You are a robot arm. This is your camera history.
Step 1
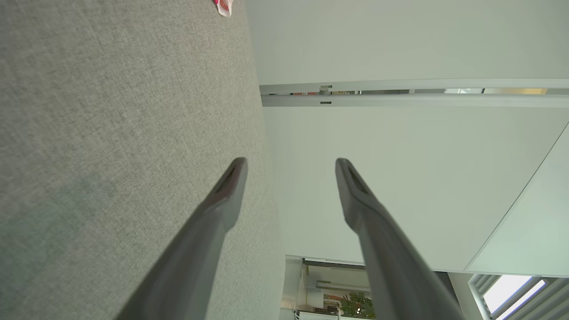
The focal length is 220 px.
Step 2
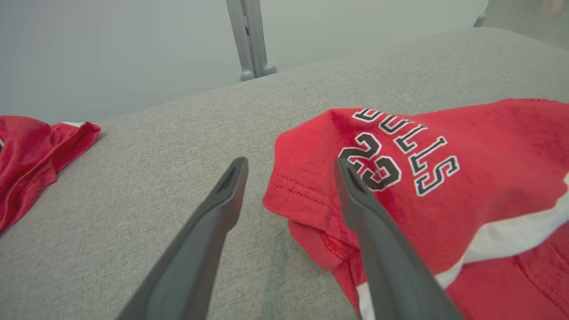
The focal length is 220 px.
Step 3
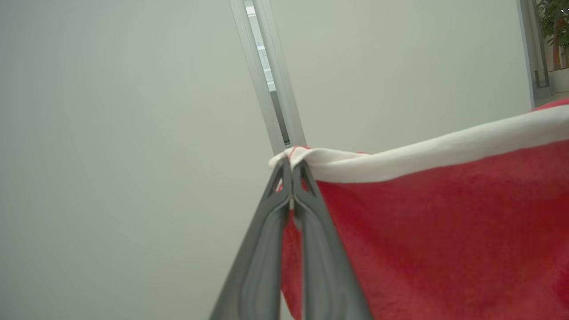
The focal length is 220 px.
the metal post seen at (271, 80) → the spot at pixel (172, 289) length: 50.4 cm
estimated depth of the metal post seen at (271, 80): 49.4 cm
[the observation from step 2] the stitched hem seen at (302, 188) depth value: 11.3 cm
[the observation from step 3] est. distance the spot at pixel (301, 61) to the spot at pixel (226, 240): 44.3 cm
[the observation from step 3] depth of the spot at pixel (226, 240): 47.8 cm
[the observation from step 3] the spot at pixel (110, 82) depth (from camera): 39.7 cm
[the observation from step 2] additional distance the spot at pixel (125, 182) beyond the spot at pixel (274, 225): 3.8 cm
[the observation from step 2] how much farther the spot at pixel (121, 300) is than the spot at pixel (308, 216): 3.3 cm
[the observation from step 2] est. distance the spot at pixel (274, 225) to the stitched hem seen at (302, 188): 7.2 cm
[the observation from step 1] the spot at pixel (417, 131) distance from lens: 71.1 cm
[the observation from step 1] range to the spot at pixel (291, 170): 89.6 cm
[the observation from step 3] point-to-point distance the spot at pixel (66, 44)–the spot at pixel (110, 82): 9.9 cm
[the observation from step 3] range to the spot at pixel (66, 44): 37.2 cm
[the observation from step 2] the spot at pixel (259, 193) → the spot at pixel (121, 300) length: 12.2 cm
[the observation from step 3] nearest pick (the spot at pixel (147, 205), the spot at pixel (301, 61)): the spot at pixel (147, 205)
